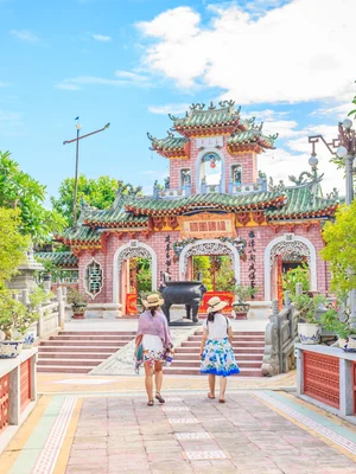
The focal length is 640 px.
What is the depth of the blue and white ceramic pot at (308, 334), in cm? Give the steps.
Edge pixels: (297, 333), (320, 333)
Physical span ≈ 31.1 cm
Apparent span = 320 − 297 = 23 px
Depth = focal length × physical span ÷ apparent span = 640 × 31.1 ÷ 23 = 865.4 cm
